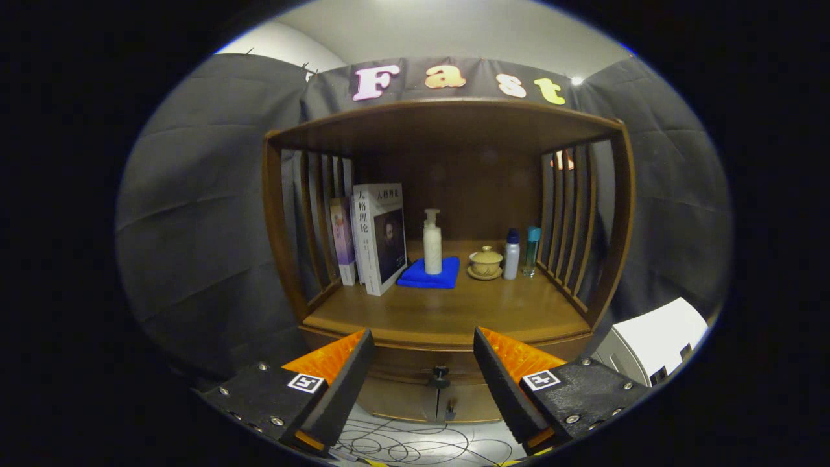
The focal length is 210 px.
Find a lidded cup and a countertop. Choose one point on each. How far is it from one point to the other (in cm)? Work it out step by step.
Lidded cup: at (486, 263), depth ≈ 46.7 cm
Countertop: at (447, 311), depth ≈ 37.3 cm
Gap across the image ≈ 13.6 cm
Depth gap = 46.7 - 37.3 = 9.4 cm
Straight-line distance = sqrt(gap across the image^2 + depth gap^2) = sqrt(13.6^2 + 9.4^2) = 16.5 cm
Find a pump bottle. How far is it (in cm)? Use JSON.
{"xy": [432, 241], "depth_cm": 50.3}
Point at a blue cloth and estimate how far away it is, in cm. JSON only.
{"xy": [443, 280], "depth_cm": 46.6}
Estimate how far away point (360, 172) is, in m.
0.584
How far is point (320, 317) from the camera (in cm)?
35.2
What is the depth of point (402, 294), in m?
0.445
